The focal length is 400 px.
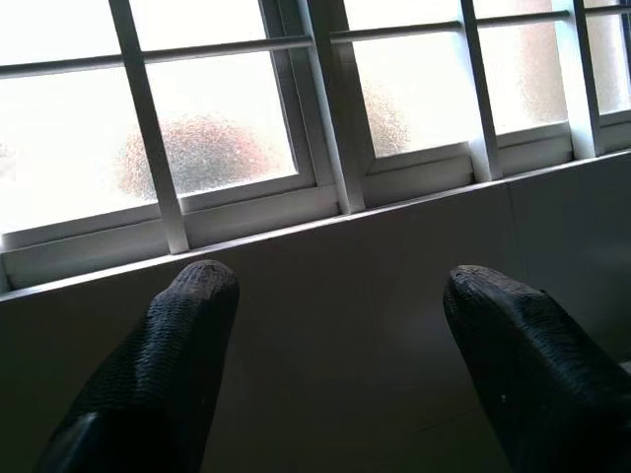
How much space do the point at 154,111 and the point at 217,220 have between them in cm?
12.5

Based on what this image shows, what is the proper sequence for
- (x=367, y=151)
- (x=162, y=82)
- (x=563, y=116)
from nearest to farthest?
(x=162, y=82), (x=367, y=151), (x=563, y=116)

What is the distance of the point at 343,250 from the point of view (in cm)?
38.7

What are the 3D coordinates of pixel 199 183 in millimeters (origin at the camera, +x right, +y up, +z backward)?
(-131, 57, -446)

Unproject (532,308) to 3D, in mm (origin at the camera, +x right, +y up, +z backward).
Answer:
(39, -13, -73)

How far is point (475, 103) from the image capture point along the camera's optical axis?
1.641ft

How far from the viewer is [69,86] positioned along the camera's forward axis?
403 mm

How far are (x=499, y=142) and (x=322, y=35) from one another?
279mm

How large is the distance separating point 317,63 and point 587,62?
388 millimetres

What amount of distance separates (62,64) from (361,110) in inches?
12.44

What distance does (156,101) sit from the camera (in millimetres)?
427

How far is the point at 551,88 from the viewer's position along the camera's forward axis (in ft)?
1.91

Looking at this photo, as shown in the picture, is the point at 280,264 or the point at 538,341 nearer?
the point at 538,341

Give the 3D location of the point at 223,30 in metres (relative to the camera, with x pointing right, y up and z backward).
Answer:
(-0.105, 0.227, -0.443)

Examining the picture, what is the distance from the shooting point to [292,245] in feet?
1.22

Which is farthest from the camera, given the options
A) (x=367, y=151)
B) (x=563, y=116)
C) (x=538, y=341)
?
(x=563, y=116)

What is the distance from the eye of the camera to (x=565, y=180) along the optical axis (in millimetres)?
466

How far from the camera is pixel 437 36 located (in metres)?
0.51

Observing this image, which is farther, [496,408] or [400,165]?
[400,165]

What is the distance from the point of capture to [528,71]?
56.9 cm

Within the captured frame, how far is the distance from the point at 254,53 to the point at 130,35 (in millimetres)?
129

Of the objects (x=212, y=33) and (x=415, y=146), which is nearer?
(x=212, y=33)

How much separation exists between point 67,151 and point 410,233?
35.7 cm
